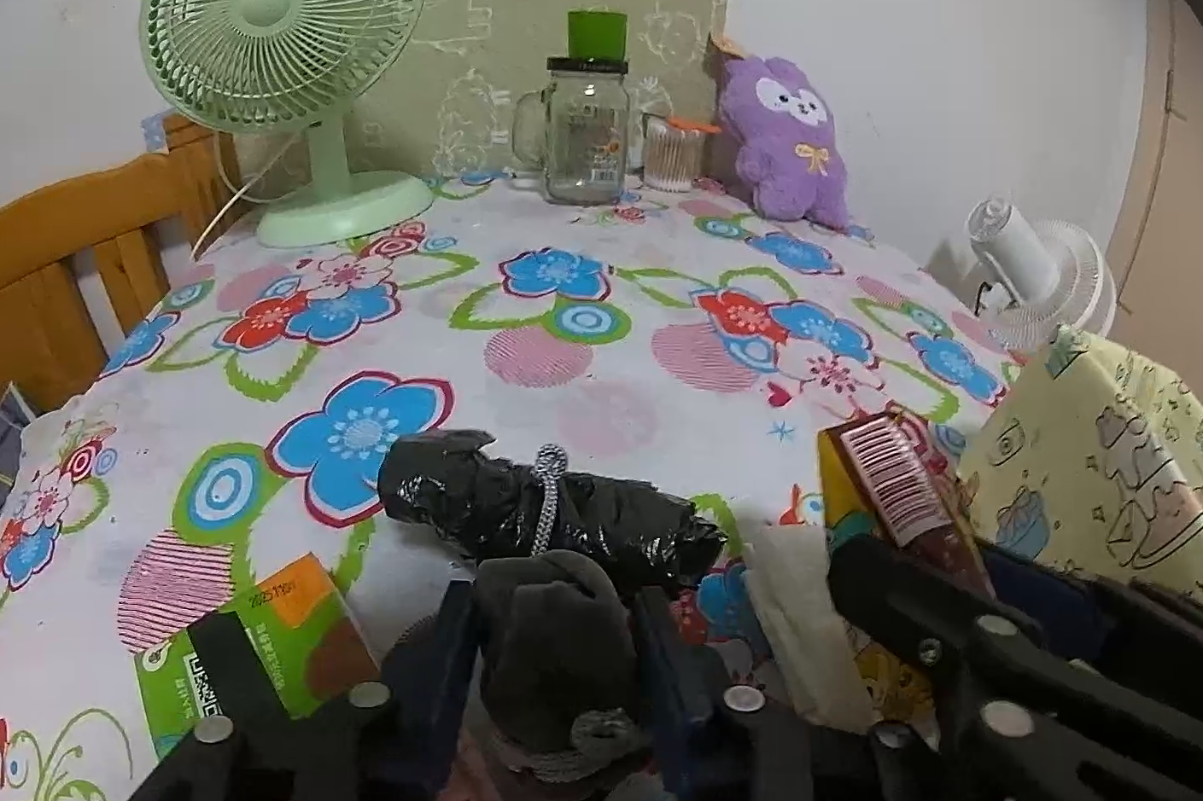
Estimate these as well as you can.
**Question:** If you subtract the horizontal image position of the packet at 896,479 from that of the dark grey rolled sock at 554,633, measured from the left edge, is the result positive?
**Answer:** No

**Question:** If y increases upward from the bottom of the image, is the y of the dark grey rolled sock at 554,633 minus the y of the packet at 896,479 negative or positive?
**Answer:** Negative

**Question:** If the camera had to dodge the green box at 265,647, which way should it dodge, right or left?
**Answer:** Right

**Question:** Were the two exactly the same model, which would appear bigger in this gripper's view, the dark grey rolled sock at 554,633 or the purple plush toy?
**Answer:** The dark grey rolled sock

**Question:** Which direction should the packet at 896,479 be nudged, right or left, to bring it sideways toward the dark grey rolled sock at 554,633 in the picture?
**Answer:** Left

